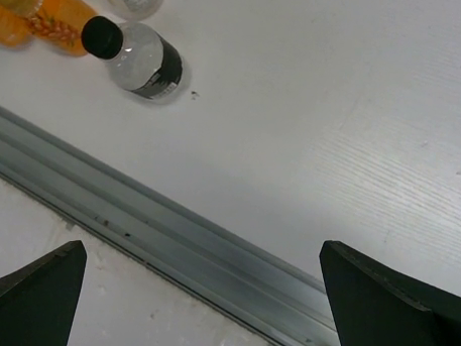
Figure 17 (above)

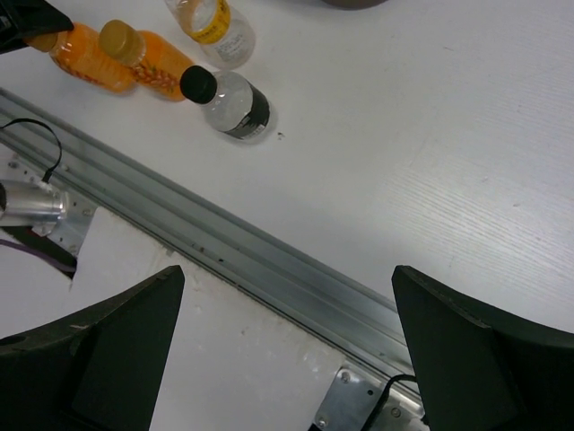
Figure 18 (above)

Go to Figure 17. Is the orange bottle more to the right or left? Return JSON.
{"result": "left"}
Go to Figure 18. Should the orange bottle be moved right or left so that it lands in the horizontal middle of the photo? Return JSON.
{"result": "right"}
